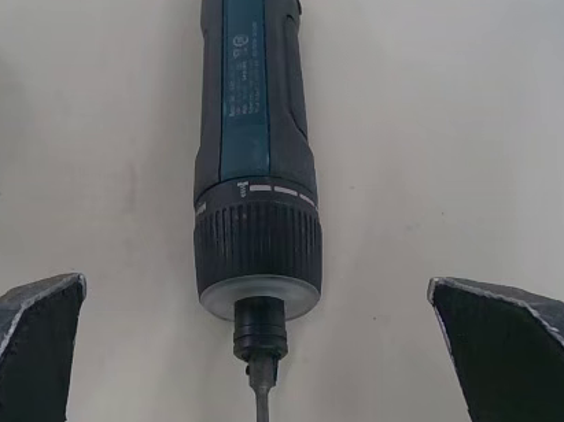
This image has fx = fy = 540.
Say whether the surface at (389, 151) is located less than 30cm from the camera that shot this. Yes
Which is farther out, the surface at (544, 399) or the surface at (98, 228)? The surface at (98, 228)
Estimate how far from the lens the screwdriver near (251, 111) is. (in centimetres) 16.8cm
